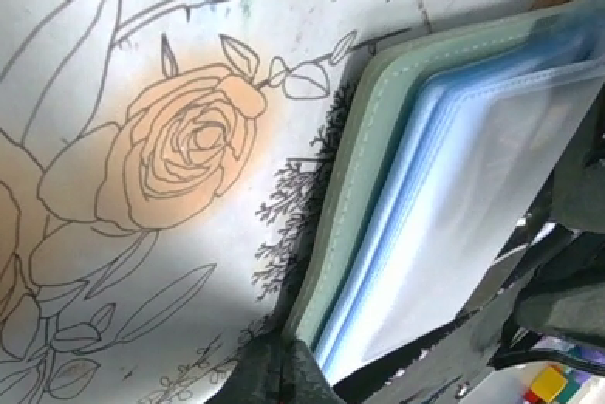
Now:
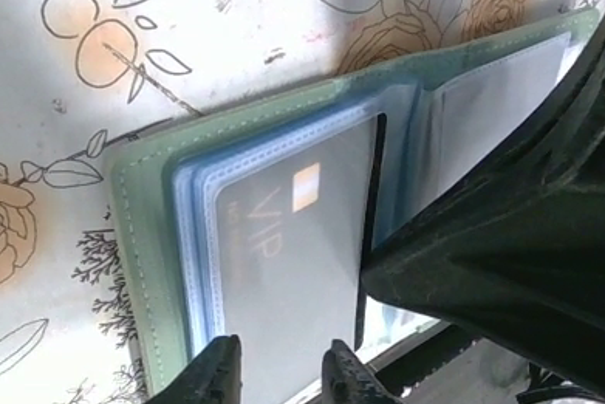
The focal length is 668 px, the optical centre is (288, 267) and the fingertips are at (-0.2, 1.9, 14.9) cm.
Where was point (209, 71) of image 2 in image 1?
out of view
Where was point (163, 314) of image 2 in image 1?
[333, 267]
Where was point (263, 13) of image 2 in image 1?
out of view
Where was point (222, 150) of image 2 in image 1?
[466, 72]
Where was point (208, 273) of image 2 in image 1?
[399, 218]
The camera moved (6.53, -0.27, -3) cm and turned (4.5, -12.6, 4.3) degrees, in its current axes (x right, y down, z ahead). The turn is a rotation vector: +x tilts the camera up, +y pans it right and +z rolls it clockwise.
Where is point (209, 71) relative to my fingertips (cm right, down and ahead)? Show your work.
In image 1: out of view, so can't triangulate
Depth by eye ≈ 13.6 cm
Right of the camera = (x - centre x) · depth / focal length = (209 - 288) · 13.6 / 668 = -1.6 cm
Down from the camera = (y - centre y) · depth / focal length = (71 - 267) · 13.6 / 668 = -4.0 cm
Offset = (right, down, depth) - fingertips = (-1.6, -4.0, 13.6) - (-0.2, 1.9, 14.9) = (-1.4, -5.9, -1.3) cm
Between the fingers? no
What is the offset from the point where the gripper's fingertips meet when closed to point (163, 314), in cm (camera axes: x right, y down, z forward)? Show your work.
In image 1: (333, 267)
Lens distortion: small
Without the rotation = (333, 267) rotated by (-4.5, 12.6, -4.3) degrees = (487, 312)
Disparity in x = 487 - 163 = 324 px
Pixels from centre = 487 - 288 = 199 px
Depth = (focal length · move right - pixels from centre · move ahead) / disparity = (668 · 6.53 - 199 · (-3)) / 324 = (4362.04 - (-597)) / 324 = 4959.04 / 324 = 15.3 cm
Right of the camera = (x - centre x) · depth / focal length = (163 - 288) · 15.3 / 668 = -2.9 cm
Down from the camera = (y - centre y) · depth / focal length = (314 - 267) · 15.3 / 668 = 1.1 cm
Offset = (right, down, depth) - fingertips = (-2.9, 1.1, 15.3) - (-0.2, 1.9, 14.9) = (-2.7, -0.8, 0.4) cm
Between the fingers? maybe
